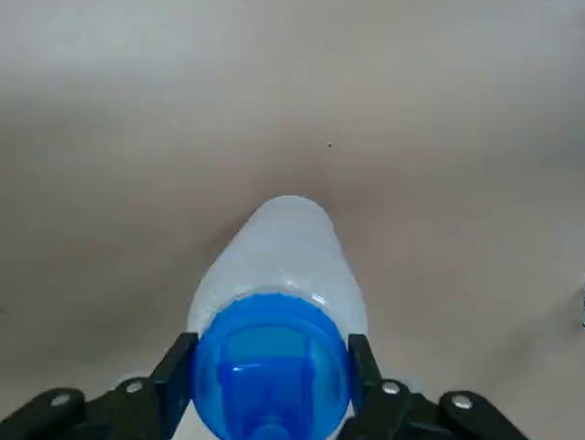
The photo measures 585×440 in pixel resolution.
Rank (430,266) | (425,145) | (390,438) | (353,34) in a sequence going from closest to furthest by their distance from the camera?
(390,438), (353,34), (425,145), (430,266)

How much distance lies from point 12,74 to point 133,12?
0.126m

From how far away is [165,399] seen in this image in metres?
0.109

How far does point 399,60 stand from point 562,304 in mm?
332

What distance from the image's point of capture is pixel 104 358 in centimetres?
40.6

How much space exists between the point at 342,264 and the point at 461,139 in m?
0.260

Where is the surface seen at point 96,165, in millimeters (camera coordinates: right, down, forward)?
(-194, -54, 367)

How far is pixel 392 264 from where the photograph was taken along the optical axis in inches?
15.86

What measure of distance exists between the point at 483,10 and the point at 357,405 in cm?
39.3

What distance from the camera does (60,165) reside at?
365 mm

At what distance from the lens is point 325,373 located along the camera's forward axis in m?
0.129

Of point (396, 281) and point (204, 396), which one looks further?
point (396, 281)

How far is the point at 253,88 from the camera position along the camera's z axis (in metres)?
0.361

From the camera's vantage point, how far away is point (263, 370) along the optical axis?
0.405ft

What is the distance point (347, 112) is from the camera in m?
0.370

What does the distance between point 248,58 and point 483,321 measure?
382 millimetres

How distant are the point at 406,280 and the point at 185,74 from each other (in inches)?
12.24

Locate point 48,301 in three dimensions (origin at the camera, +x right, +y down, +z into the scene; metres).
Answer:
(-0.259, 0.086, 0.390)

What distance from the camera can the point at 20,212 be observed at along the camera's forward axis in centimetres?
37.1

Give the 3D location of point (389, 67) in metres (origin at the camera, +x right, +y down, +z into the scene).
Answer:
(0.095, -0.149, 0.364)

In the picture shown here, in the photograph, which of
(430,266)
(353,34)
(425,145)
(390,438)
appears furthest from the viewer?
(430,266)

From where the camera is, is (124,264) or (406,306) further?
(406,306)

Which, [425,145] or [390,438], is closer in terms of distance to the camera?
[390,438]
